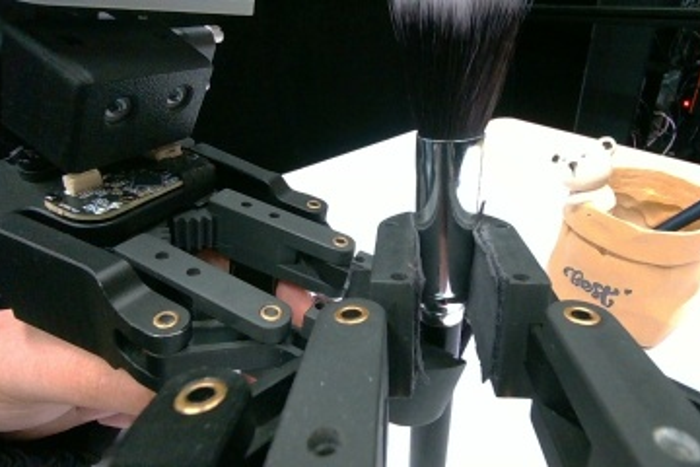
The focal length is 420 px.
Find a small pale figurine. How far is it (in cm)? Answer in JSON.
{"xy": [586, 164], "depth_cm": 21.1}
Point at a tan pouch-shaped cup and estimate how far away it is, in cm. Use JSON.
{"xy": [625, 267], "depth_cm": 21.1}
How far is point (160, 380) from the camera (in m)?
0.094
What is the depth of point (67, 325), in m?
0.102
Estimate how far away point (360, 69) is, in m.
1.317
